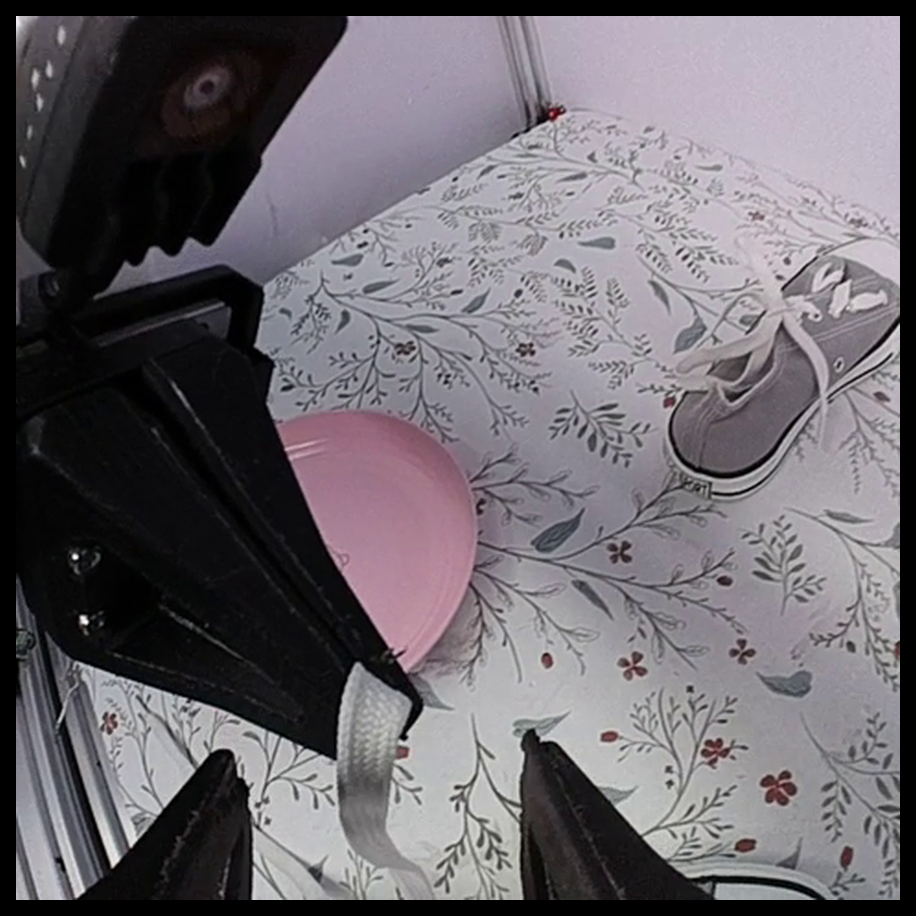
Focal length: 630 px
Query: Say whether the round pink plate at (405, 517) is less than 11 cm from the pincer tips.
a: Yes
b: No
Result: b
